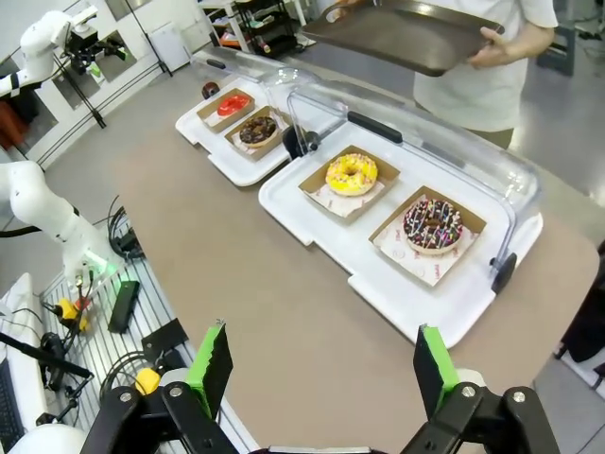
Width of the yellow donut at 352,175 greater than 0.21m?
no
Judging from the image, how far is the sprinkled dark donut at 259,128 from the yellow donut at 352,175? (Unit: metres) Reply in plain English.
Straight line: 0.296m.
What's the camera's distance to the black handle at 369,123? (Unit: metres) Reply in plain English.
Looks like 0.421m.
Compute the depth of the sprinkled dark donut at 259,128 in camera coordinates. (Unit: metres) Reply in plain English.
0.779m, roughly.
